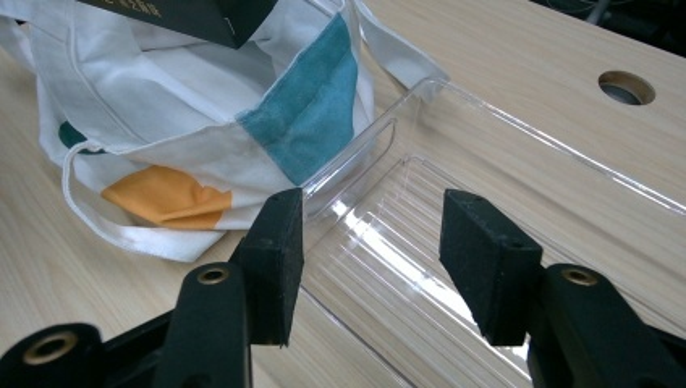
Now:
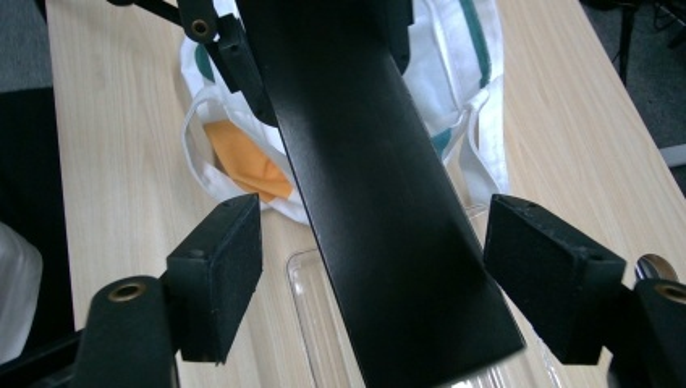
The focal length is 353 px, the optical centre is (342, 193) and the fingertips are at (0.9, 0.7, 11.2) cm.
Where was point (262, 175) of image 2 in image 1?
[193, 203]
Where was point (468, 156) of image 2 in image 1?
[377, 39]
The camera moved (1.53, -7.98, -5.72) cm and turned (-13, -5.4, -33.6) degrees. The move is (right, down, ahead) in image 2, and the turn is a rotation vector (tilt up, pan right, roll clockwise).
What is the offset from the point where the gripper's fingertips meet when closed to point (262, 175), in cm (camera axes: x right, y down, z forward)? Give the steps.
Match in image 1: (193, 203)
Lens distortion: small
With the camera's turn undone = (193, 203) rotated by (13, 5.4, 33.6) degrees = (266, 51)
Disparity in y = 51 - 175 = -124 px
Pixels from centre = 51 - 193 = -142 px
Depth = (focal length * move down - pixels from centre * move ahead) / disparity = (353 * (-7.98) - (-142) * (-5.72)) / (-124) = (-2816.94 - 812.24) / (-124) = -3629.18 / (-124) = 29.3 cm
Right of the camera = (x - centre x) * depth / focal length = (262 - 342) * 29.3 / 353 = -6.6 cm
Down from the camera = (y - centre y) * depth / focal length = (175 - 193) * 29.3 / 353 = -1.5 cm
Offset = (right, down, depth) - fingertips = (-6.6, -1.5, 29.3) - (0.9, 0.7, 11.2) = (-7.5, -2.2, 18.1) cm
Between the fingers? no
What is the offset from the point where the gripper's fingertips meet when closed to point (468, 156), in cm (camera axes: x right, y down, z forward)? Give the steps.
Match in image 1: (377, 39)
Lens distortion: small
With the camera's turn undone = (377, 39) rotated by (13, 5.4, 33.6) degrees = (534, -4)
Disparity in y = -4 - 156 = -160 px
Pixels from centre = -4 - 193 = -197 px
Depth = (focal length * move down - pixels from centre * move ahead) / disparity = (353 * (-7.98) - (-197) * (-5.72)) / (-160) = (-2816.94 - 1126.84) / (-160) = -3943.78 / (-160) = 24.6 cm
Right of the camera = (x - centre x) * depth / focal length = (468 - 342) * 24.6 / 353 = 8.8 cm
Down from the camera = (y - centre y) * depth / focal length = (156 - 193) * 24.6 / 353 = -2.6 cm
Offset = (right, down, depth) - fingertips = (8.8, -2.6, 24.6) - (0.9, 0.7, 11.2) = (7.9, -3.3, 13.4) cm
Between the fingers? no
